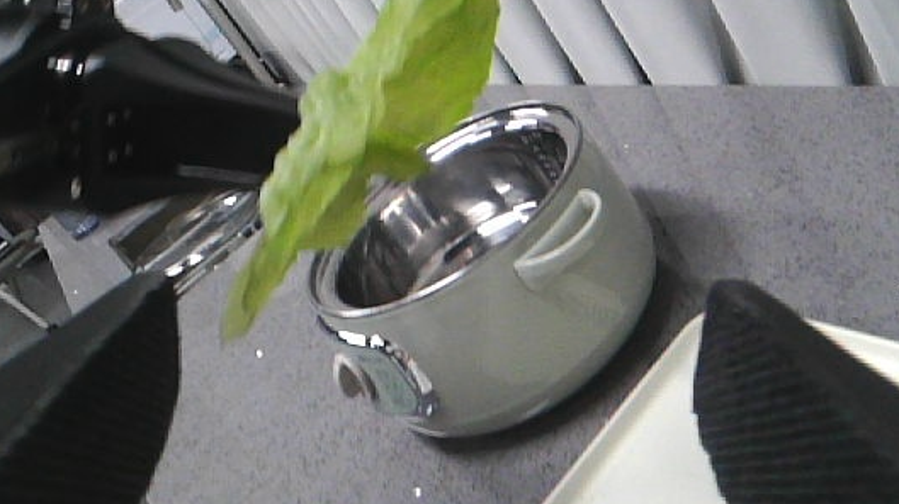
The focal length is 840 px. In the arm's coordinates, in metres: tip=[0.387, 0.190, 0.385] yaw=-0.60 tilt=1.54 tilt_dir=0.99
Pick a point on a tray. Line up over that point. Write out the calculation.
Tray: at (639, 498)
Going straight down, the gripper lands: below the image
Offset right in the image ≈ -0.072 m
Offset up in the image ≈ 0.257 m
Image right, in the arm's axes = (cos(yaw), sin(yaw)) = (cos(-0.60), sin(-0.60)) = (0.825, -0.565)
Image up, in the arm's axes = (-sin(yaw), cos(yaw)) = (0.565, 0.825)
Move = offset right * image right + offset up * image up = -0.072 * (0.825, -0.565) + 0.257 * (0.565, 0.825) = (0.086, 0.253) m
Goal = tip + move = (0.387, 0.190) + (0.086, 0.253) = (0.473, 0.443) m
Distance to move = sqrt(0.086^2 + 0.253^2) = 0.267 m
Already lined up (within 0.02 m)? 0.267 >= 0.02, so no
